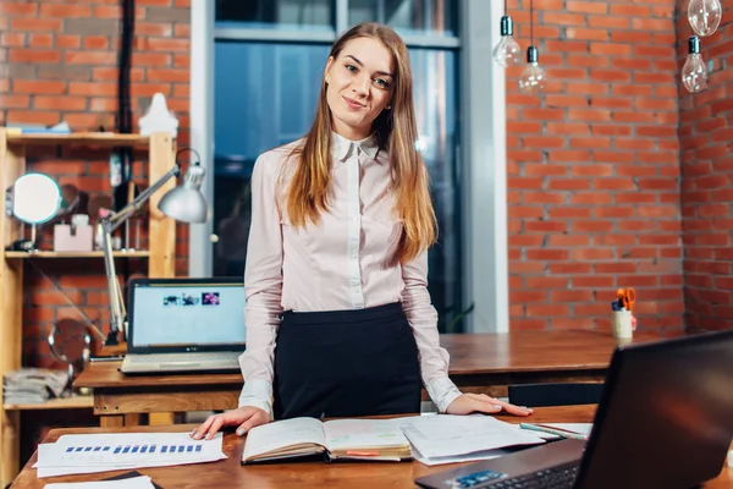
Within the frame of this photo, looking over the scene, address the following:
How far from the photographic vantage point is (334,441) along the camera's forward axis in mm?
1157

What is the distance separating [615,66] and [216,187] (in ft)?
7.29

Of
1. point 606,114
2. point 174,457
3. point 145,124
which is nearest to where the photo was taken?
point 174,457

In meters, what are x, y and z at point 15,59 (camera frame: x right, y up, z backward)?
(-1.65, 0.87, -3.20)

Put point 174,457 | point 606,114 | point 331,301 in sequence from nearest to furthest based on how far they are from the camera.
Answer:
point 174,457 → point 331,301 → point 606,114

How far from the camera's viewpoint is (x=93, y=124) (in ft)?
10.6

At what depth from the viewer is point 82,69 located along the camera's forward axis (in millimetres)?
3242

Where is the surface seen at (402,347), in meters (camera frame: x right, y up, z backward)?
(0.08, -0.24, -1.56)

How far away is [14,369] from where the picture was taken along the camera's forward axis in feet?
9.85

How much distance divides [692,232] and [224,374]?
106 inches

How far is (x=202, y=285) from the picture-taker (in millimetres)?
2279

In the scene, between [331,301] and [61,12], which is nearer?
[331,301]

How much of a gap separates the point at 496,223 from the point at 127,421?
210 cm

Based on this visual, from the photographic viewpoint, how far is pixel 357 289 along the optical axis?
154cm

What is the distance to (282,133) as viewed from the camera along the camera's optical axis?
3688mm

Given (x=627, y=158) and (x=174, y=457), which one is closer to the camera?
(x=174, y=457)

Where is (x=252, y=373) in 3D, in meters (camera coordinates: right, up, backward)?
(-0.24, -0.28, -1.45)

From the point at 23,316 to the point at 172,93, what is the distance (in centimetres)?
125

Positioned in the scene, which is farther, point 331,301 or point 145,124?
point 145,124

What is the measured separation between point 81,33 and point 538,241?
249cm

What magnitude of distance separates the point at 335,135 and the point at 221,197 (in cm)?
207

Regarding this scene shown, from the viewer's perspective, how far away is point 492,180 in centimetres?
354

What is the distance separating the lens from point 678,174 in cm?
370
